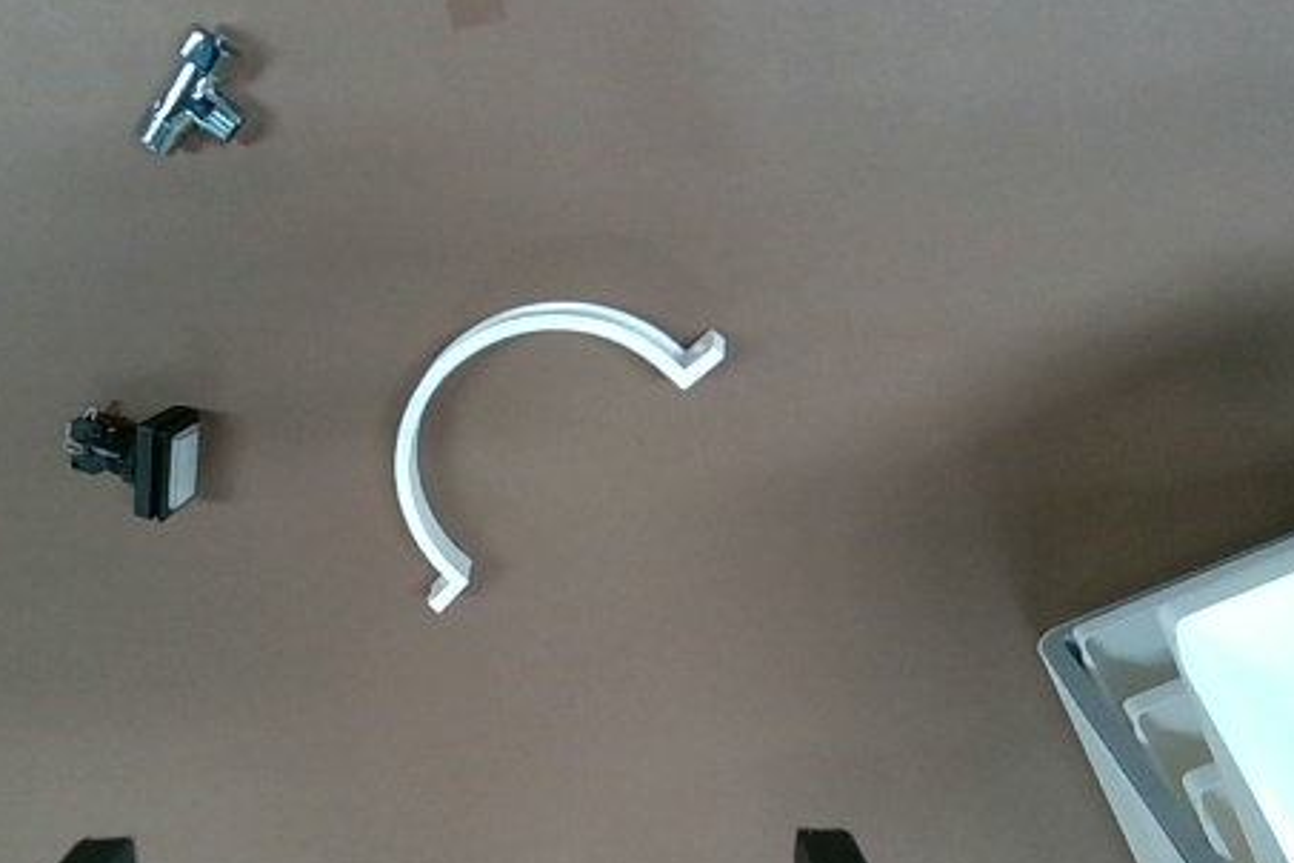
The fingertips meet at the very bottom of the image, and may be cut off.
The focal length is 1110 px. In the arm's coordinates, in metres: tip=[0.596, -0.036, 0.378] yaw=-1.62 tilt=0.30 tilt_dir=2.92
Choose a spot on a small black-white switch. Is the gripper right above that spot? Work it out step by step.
Small black-white switch: pixel (147, 461)
Going straight down, the gripper lands at: (563, 259)
Gap right in the picture ≈ -0.203 m
Gap up in the picture ≈ -0.091 m
Picture right, in the arm's axes = (cos(yaw), sin(yaw)) = (cos(-1.62), sin(-1.62)) = (-0.049, -0.999)
Picture up, in the arm's axes = (-sin(yaw), cos(yaw)) = (0.999, -0.049)
Move = gap right × picture right + gap up × picture up = -0.203 × (-0.049, -0.999) + (-0.091) × (0.999, -0.049) = (-0.081, 0.207) m
Goal = tip + move = (0.596, -0.036) + (-0.081, 0.207) = (0.515, 0.171) m
Distance to move = √((-0.081)² + 0.207²) = 0.222 m
Lined up (within 0.02 m)? 0.222 ≥ 0.02, so no
